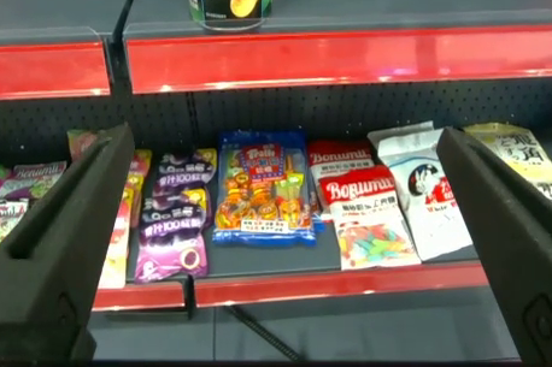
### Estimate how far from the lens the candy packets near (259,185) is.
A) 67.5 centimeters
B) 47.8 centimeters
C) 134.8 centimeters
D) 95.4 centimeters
A) 67.5 centimeters

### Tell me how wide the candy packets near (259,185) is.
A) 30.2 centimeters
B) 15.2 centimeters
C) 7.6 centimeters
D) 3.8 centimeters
B) 15.2 centimeters

